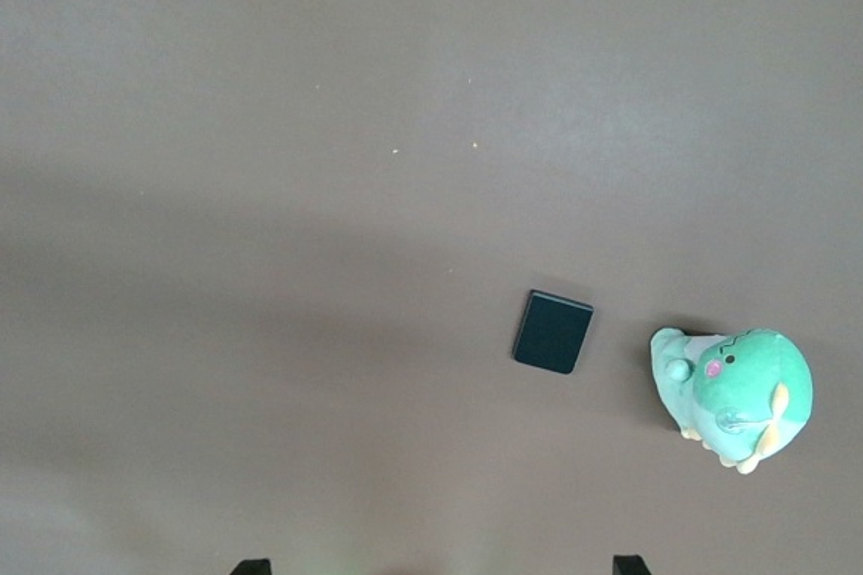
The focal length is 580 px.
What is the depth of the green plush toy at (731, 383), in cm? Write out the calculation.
True size ~ 12.0 cm
Endpoints: (731, 336), (731, 465)
Apparent size = 465 - 336 = 129 px
Distance = focal length * true size / apparent size = 580 * 12.0 / 129 = 54.0 cm
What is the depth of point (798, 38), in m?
0.568
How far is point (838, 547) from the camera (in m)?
0.754
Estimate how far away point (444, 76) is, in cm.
58.1
